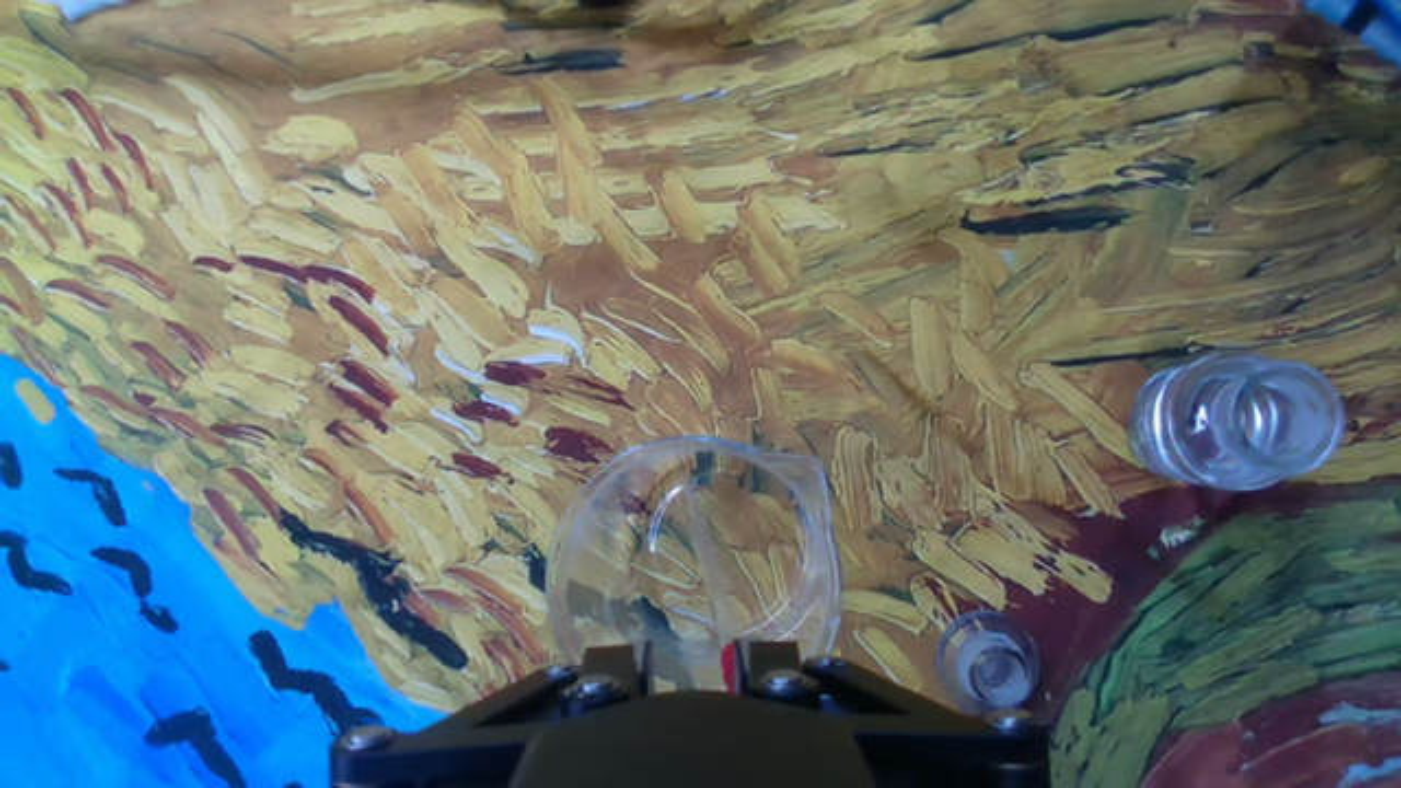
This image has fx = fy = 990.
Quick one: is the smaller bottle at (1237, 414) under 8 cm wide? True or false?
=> True
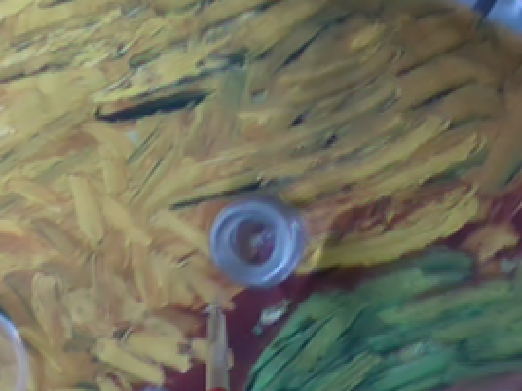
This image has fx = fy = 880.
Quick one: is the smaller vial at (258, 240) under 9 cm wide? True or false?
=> True
